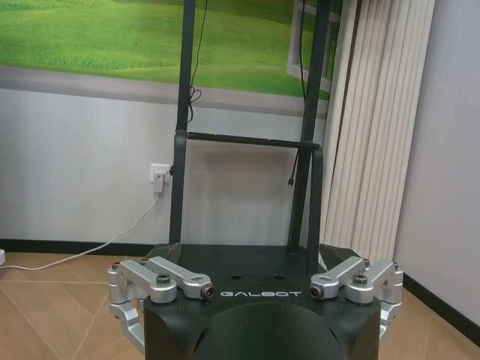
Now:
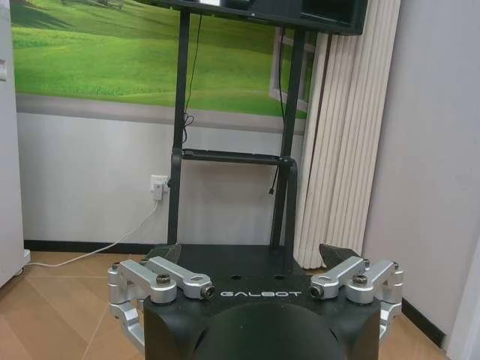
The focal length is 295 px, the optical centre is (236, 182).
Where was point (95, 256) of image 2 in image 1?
[85, 258]
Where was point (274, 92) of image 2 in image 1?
[292, 69]
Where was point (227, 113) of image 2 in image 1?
[239, 92]
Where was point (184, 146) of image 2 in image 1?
[189, 127]
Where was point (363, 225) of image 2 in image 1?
[395, 222]
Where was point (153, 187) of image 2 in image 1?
[152, 177]
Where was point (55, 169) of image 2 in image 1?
[39, 156]
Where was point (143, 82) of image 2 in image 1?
[142, 55]
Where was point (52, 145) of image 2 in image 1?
[35, 128]
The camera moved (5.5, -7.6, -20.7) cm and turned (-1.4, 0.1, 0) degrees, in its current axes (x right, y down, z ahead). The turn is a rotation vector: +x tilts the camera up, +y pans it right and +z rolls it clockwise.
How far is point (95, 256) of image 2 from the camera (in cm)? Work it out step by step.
In image 1: (85, 258)
Lens distortion: small
Without the rotation = (85, 258) rotated by (1.4, -0.1, 0) degrees = (85, 250)
Parallax in x = 85 - 95 = -10 px
Pixels from centre = 85 - 236 = -151 px
Depth = (focal length * move right - pixels from centre * move ahead) / parallax = (295 * 5.5 - (-151) * (-20.7)) / (-10) = (1622.5 - 3125.7) / (-10) = -1503.2 / (-10) = 150.3 cm
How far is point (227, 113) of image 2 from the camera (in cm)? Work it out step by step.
In image 1: (239, 92)
Lens distortion: small
Without the rotation = (239, 92) rotated by (1.4, -0.1, 0) degrees = (239, 84)
Parallax in y = 84 - 113 = -29 px
Pixels from centre = 84 - 182 = -98 px
Depth = (focal length * move down - pixels from centre * move ahead) / parallax = (295 * (-7.6) - (-98) * (-20.7)) / (-29) = (-2242 - 2028.6) / (-29) = -4270.6 / (-29) = 147.3 cm
